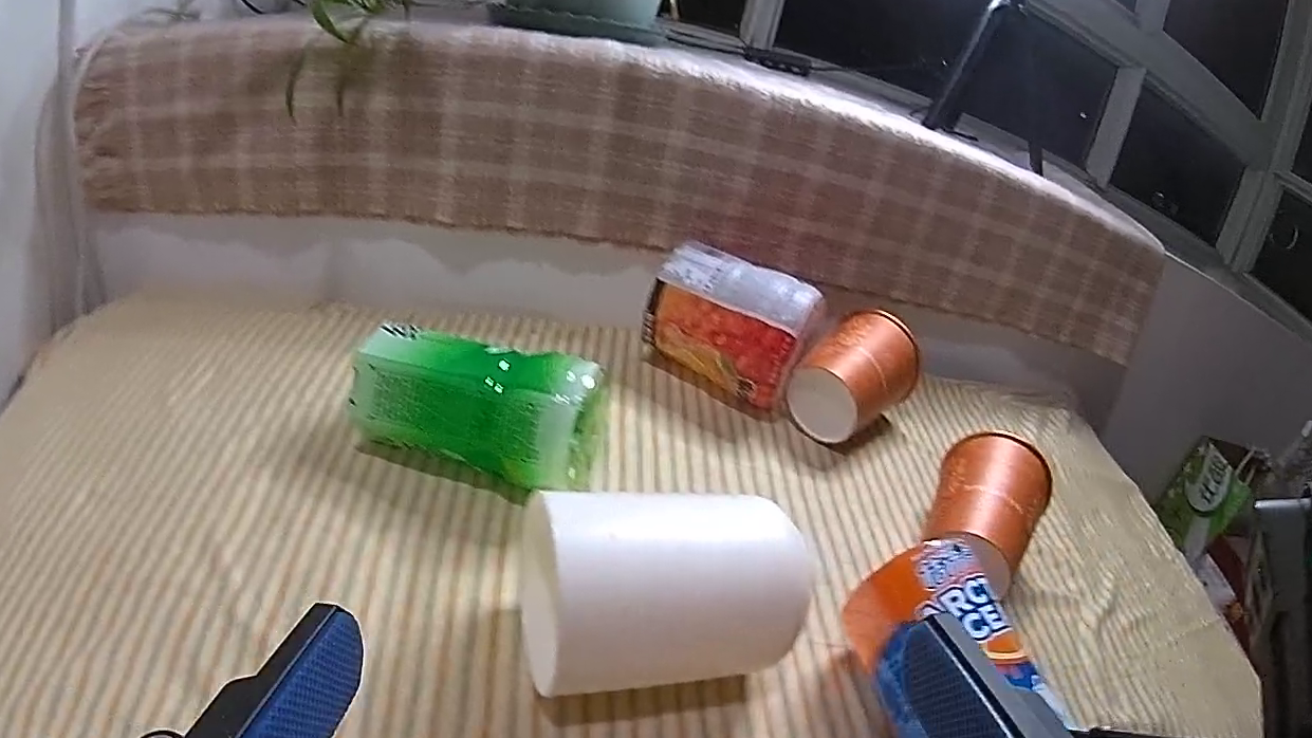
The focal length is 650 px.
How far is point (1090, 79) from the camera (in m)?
1.047
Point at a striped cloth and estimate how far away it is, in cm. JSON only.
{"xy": [128, 501], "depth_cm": 25.1}
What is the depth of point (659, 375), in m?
0.432
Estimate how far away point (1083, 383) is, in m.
0.552
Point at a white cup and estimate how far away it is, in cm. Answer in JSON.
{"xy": [662, 592], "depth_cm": 20.6}
